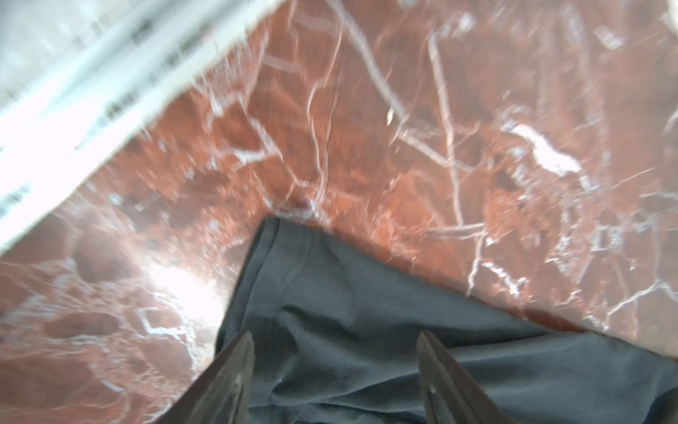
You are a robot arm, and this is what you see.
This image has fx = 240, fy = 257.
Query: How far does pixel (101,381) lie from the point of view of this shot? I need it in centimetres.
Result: Pixel (101,381) sits 15.5 centimetres from the camera.
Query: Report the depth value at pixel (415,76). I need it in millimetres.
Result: Pixel (415,76) sits 177 millimetres from the camera.
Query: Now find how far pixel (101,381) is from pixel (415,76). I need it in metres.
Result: The straight-line distance between pixel (415,76) and pixel (101,381) is 0.292 metres.
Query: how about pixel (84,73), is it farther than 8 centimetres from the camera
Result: Yes.
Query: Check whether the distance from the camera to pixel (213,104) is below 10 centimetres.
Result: No.
